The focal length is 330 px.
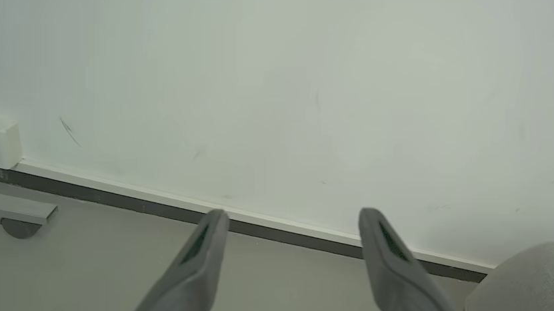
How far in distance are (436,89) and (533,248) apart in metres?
0.34

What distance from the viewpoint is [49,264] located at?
23.36 inches

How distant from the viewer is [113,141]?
697mm

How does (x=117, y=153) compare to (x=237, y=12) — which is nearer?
(x=237, y=12)

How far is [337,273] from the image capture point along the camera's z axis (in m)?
0.77

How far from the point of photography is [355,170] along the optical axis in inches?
28.25

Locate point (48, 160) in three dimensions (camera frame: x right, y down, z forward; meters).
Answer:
(-0.499, 0.010, 0.721)

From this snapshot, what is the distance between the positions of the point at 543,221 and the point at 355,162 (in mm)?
525

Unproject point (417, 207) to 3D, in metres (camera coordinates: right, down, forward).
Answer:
(0.337, 0.123, 0.760)

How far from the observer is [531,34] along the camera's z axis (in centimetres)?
57.8

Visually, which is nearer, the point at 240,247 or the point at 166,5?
the point at 166,5

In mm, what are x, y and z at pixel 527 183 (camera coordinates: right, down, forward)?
(578, 63, 720)

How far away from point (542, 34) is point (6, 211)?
1.02 m

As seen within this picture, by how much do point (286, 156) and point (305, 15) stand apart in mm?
270

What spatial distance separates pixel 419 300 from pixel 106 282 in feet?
2.18

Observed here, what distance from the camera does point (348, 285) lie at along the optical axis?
29.41 inches

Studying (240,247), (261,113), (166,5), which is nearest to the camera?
(166,5)

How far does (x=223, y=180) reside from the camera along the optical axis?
2.420ft

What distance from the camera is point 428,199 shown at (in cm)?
75.0

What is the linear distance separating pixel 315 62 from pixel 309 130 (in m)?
0.13

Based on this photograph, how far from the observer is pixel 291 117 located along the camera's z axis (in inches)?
26.12

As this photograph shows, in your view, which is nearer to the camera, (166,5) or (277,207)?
(166,5)

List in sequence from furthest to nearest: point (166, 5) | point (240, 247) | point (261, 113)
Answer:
point (240, 247), point (261, 113), point (166, 5)
